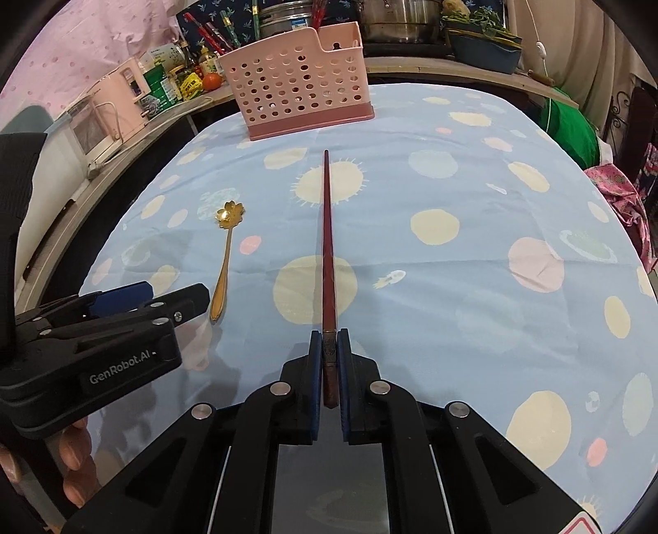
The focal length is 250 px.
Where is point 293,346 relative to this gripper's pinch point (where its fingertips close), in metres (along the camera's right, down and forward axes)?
(-0.022, 0.003, 0.010)

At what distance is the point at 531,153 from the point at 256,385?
35.0 cm

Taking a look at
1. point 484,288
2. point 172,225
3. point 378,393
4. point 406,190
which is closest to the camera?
point 378,393

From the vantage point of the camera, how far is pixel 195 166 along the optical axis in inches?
12.84

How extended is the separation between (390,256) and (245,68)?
1.000 feet

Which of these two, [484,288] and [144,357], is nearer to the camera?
[144,357]

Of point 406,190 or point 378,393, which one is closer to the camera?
point 378,393

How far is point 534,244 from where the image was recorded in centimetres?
13.8

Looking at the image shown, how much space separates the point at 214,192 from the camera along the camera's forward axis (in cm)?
25.8

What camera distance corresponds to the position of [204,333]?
15.5 cm

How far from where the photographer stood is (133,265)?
0.221 m

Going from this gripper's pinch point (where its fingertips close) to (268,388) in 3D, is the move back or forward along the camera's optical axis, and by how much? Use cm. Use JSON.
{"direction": "back", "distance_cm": 5.4}

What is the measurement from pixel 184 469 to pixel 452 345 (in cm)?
12.7

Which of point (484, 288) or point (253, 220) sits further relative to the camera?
point (253, 220)

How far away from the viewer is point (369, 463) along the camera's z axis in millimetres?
96

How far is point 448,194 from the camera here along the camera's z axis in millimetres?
179

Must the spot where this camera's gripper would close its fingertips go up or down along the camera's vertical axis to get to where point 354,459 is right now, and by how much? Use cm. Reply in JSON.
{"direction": "down", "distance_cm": 5.1}

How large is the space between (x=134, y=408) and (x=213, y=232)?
16.8cm

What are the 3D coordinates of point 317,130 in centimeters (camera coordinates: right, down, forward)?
(-1.7, -19.3, 29.6)

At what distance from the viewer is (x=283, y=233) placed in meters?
0.192

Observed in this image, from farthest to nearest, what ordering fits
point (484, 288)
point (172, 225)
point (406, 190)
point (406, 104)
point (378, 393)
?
point (406, 104), point (172, 225), point (406, 190), point (484, 288), point (378, 393)

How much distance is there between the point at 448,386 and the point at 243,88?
0.387 metres

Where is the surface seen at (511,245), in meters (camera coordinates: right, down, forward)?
(0.124, -0.021, 0.142)

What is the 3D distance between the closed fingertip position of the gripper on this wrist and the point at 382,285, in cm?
4.7

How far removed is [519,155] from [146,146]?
64.1 cm

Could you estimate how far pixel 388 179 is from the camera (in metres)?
0.203

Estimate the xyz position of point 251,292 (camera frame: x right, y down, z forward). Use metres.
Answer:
(-0.054, 0.011, 0.166)
